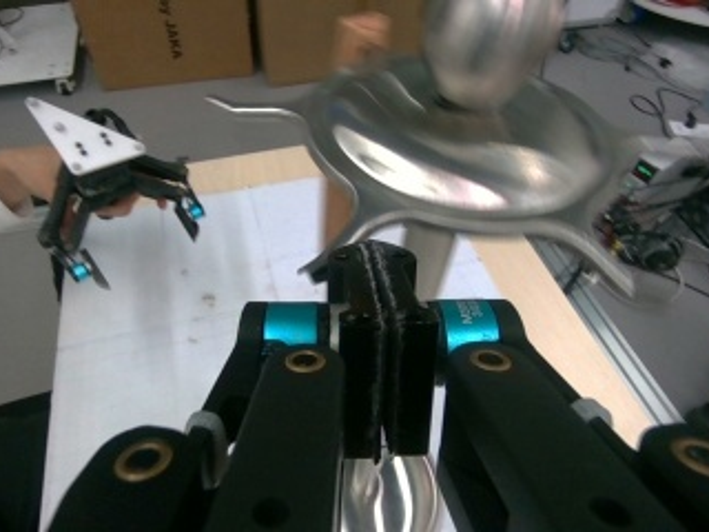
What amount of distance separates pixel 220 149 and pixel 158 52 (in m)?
0.515

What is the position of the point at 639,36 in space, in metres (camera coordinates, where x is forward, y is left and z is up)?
(2.289, -1.294, 1.048)

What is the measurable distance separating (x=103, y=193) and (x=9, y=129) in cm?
169.4

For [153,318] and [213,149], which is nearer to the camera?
[153,318]

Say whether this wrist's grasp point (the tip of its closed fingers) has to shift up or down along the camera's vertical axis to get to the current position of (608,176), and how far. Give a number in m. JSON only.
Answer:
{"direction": "up", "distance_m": 0.027}

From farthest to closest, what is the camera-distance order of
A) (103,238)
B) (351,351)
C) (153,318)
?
(103,238) > (153,318) > (351,351)

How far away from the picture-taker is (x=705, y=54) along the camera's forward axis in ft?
7.170

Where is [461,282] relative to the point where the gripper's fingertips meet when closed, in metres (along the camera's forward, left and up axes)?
(0.476, -0.127, -0.014)

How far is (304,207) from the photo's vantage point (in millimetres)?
652

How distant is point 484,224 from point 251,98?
1930 mm

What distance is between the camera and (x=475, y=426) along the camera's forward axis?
0.214ft

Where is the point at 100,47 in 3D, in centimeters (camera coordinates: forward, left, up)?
(172.3, 95.0, 81.9)

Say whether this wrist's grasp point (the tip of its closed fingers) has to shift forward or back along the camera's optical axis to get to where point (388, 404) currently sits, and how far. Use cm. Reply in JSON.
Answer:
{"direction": "back", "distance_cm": 2.5}

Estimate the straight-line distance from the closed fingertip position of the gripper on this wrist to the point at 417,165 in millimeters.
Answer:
33

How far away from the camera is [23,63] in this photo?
1826 millimetres

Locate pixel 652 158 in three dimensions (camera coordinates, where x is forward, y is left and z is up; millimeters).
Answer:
(1526, -900, 326)

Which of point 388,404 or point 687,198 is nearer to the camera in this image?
point 388,404

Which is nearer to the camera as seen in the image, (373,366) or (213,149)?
(373,366)

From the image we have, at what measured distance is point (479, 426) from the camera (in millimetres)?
64

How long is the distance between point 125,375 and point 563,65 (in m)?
2.232

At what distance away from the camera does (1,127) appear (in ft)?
5.546

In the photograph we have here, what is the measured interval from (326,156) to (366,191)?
16mm

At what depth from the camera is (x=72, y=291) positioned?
0.546 meters

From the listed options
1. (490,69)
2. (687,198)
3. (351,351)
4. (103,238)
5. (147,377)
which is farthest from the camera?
(687,198)

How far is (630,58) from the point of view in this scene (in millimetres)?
2176

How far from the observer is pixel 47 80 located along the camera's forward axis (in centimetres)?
178.1

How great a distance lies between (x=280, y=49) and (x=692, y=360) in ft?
5.422
